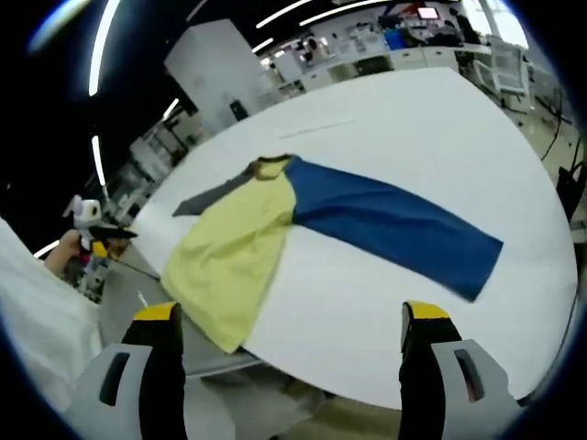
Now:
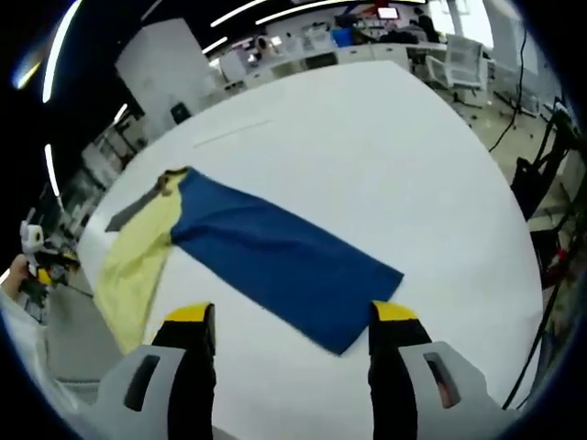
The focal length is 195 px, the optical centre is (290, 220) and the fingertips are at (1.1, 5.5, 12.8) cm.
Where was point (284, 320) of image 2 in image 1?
[432, 279]
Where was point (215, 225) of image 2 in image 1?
[353, 206]
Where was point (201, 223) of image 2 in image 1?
[330, 203]
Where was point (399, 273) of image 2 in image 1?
[499, 243]
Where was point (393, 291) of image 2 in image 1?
[496, 257]
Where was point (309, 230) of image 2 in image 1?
[437, 211]
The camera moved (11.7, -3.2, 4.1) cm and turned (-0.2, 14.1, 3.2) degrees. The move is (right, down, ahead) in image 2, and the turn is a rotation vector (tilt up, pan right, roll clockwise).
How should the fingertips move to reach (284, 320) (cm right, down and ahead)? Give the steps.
Same point in image 1: (432, 279)
Lens distortion: too large to triangulate
Depth ≈ 15.5 cm
Right of the camera ≈ -0.5 cm
Down from the camera ≈ 8.8 cm
From the fingertips = (right, down, depth) - fingertips = (-0.5, 8.8, 15.5) - (1.1, 5.5, 12.8) = (-1.6, 3.3, 2.7) cm
Between the fingers? no
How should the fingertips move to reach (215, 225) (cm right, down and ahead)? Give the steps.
Same point in image 1: (353, 206)
Lens distortion: small
With the camera's turn undone = (353, 206) rotated by (0.2, -14.1, -3.2) degrees = (302, 204)
Disparity in x = 302 - 215 = 87 px
Pixels from centre = 302 - 290 = 12 px
Depth = (focal length × move right - pixels from centre × move ahead) / disparity = (195 × 11.7 - 12 × 4.1) / 87 = (2281.5 - 49.2) / 87 = 2232.3 / 87 = 25.7 cm
Right of the camera ≈ -10.5 cm
Down from the camera ≈ 0.8 cm
From the fingertips = (right, down, depth) - fingertips = (-10.5, 0.8, 25.7) - (1.1, 5.5, 12.8) = (-11.6, -4.7, 12.9) cm
Between the fingers? no
